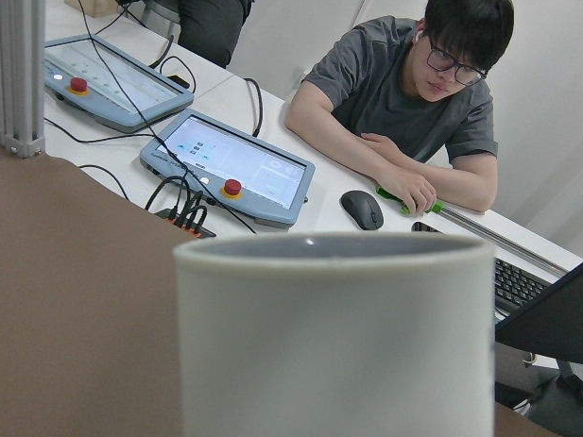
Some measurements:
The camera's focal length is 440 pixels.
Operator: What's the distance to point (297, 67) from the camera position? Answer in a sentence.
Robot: In this image, the depth of point (297, 67) is roughly 93.3 inches.
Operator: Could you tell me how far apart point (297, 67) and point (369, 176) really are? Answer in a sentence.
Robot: In the real scene, point (297, 67) and point (369, 176) are separated by 60.9 inches, point to point.
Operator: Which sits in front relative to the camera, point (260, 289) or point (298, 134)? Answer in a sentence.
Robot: Point (260, 289) and point (298, 134) differ in depth, and the closer of them is point (260, 289).
